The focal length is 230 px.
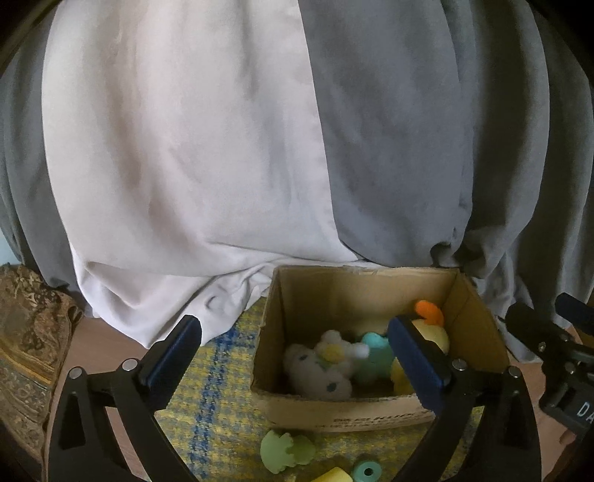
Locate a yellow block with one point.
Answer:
[334, 476]

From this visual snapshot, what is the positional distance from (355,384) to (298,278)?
0.163 metres

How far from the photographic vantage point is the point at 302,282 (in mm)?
258

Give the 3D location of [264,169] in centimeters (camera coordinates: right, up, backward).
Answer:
(-3.2, 8.8, -23.7)

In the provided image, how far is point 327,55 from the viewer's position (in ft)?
0.647

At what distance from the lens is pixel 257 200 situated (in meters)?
0.256

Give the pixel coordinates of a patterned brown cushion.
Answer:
[26, 334]

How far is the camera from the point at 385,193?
11.06 inches

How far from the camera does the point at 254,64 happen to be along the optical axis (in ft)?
0.605

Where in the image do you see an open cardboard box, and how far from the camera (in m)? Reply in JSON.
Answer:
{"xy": [334, 410], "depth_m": 0.136}

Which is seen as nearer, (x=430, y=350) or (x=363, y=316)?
(x=430, y=350)

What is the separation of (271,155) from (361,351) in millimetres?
245

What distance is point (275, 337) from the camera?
233 mm

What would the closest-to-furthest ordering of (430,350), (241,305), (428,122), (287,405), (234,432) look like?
1. (430,350)
2. (287,405)
3. (428,122)
4. (234,432)
5. (241,305)

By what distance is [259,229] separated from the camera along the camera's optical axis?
28.9 centimetres

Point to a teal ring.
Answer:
[366,472]

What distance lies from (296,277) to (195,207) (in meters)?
0.159

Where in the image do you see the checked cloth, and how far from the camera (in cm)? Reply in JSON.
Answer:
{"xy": [215, 389], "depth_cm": 26.7}

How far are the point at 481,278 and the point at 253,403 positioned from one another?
444 mm

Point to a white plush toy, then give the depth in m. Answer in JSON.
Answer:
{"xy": [319, 367], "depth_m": 0.235}

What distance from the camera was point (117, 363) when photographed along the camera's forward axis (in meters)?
0.282

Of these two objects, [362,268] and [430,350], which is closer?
[430,350]

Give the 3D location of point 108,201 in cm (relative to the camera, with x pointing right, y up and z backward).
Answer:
(-19.8, 5.3, -18.0)
